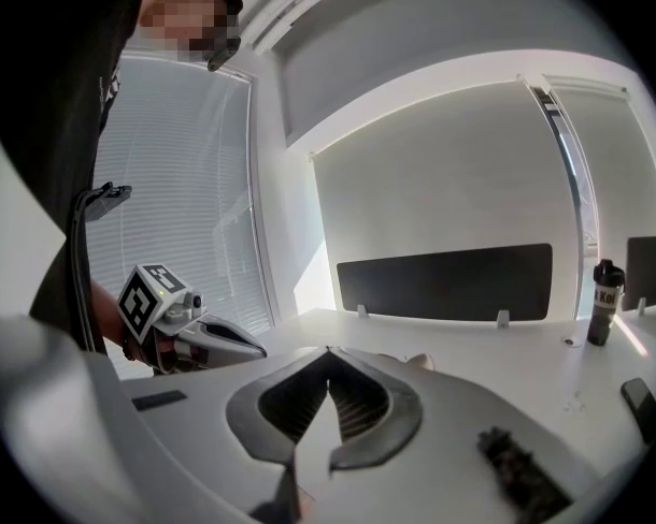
### How far is the case at (x=421, y=361) from where the picture was taken? Reply in plain English.
Roughly 30.4 cm.

### What's the distance from my viewpoint to the spot at (x=240, y=142)? Reply in plain English.
71.9 cm or so.

### How long would a straight line from the spot at (x=446, y=286) to the case at (x=421, y=361) be? Reply in plain English.
Somewhere around 28.1 cm.

### The spot at (x=223, y=270): how much farther than the spot at (x=446, y=286)? Reply in plain English.
About 18.6 cm.

